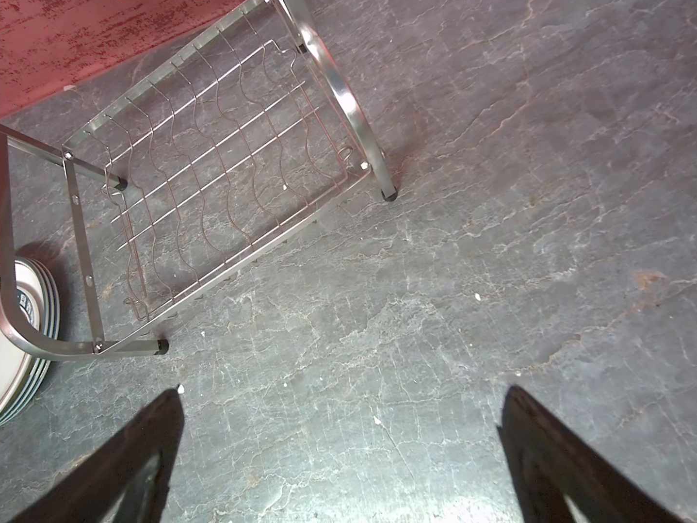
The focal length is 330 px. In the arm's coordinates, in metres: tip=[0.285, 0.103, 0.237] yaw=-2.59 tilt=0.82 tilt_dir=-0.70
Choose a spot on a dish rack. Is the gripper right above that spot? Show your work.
Dish rack: pixel (251, 101)
Spot straight below the gripper: (416, 362)
Error right in the image: about -0.196 m
Error up in the image: about 0.297 m
Image right, in the arm's axes = (cos(yaw), sin(yaw)) = (cos(-2.59), sin(-2.59)) = (-0.852, -0.524)
Image up, in the arm's axes = (-sin(yaw), cos(yaw)) = (0.524, -0.852)
Move = error right * image right + error up * image up = -0.196 * (-0.852, -0.524) + 0.297 * (0.524, -0.852) = (0.323, -0.150) m
Target = tip + move = (0.285, 0.103) + (0.323, -0.150) = (0.608, -0.047) m
Length of the move = sqrt(0.323^2 + (-0.150)^2) = 0.356 m
Lined up (within 0.02 m)? 0.356 >= 0.02, so no
